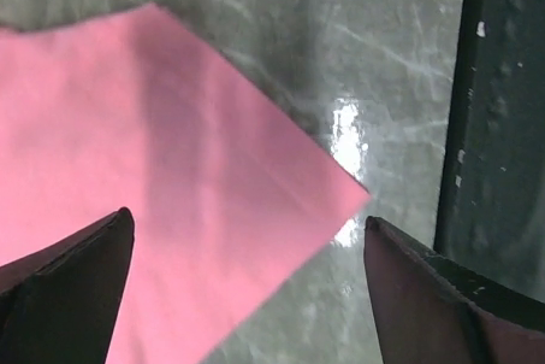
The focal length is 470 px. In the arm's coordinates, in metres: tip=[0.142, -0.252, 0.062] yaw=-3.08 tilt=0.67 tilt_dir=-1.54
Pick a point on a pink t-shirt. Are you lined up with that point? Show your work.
Pink t-shirt: at (100, 156)
Going straight down, the gripper lands at: (249, 184)
Offset right in the picture ≈ -0.062 m
Offset up in the picture ≈ 0.013 m
Picture right, in the arm's axes = (cos(yaw), sin(yaw)) = (cos(-3.08), sin(-3.08)) = (-0.998, -0.062)
Picture up, in the arm's axes = (-sin(yaw), cos(yaw)) = (0.062, -0.998)
Move = offset right × picture right + offset up × picture up = -0.062 × (-0.998, -0.062) + 0.013 × (0.062, -0.998) = (0.063, -0.009) m
New position = tip + move = (0.142, -0.252) + (0.063, -0.009) = (0.205, -0.261) m
Length of the move = √(0.063² + (-0.009)²) = 0.064 m
Lined up (within 0.02 m)? 0.064 ≥ 0.02, so no
